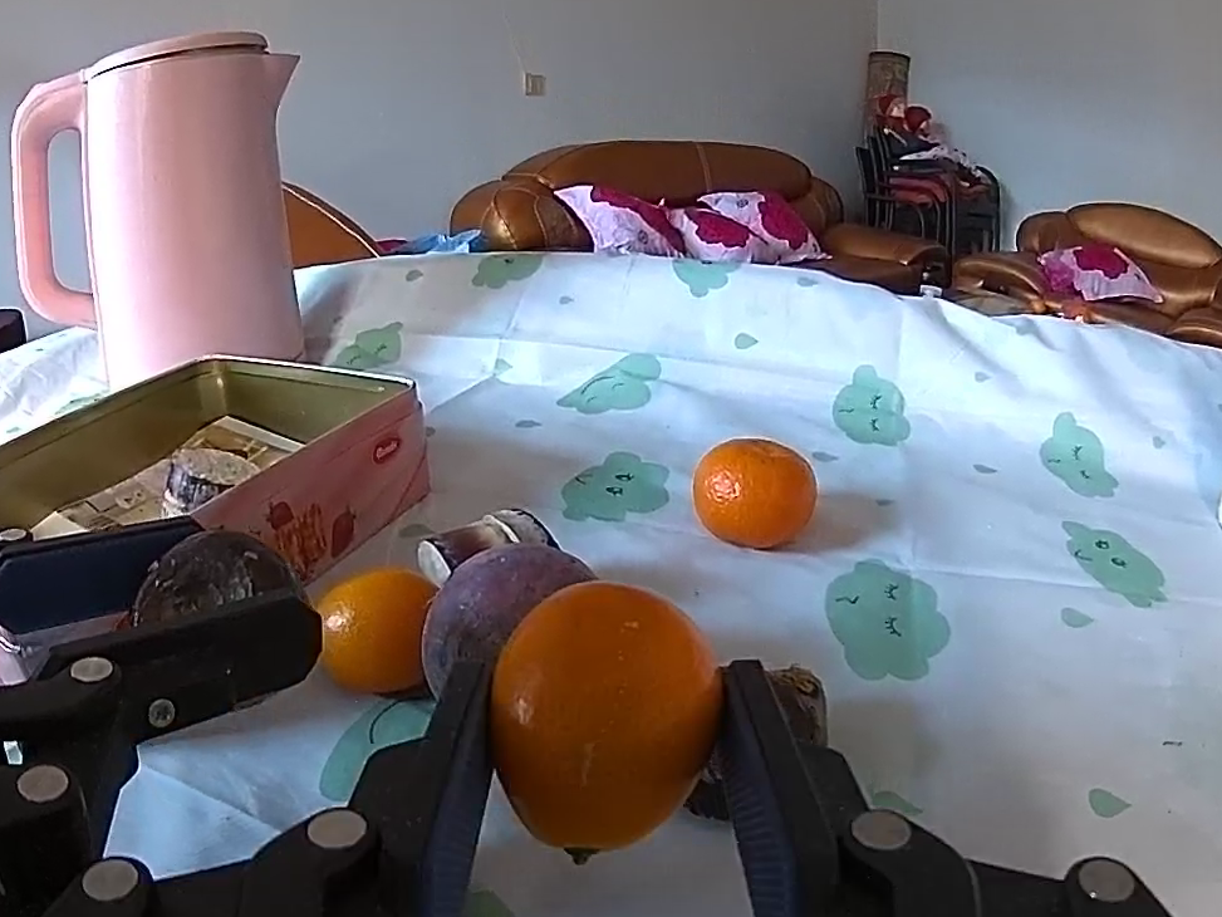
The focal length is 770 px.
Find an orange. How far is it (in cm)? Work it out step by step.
Position in the image: (608, 686)
Endpoints: (490, 716), (720, 716)
Span in pixels = 720 - 490 = 230 px
Real span: about 3.3 cm
Depth = focal length * real span / span in pixels = 770 * 3.3 / 230 = 11.0 cm
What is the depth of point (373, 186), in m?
2.533
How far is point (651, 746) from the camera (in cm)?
10.1
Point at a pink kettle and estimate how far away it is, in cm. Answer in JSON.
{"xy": [176, 119], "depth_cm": 35.5}
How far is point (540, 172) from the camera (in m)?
2.748
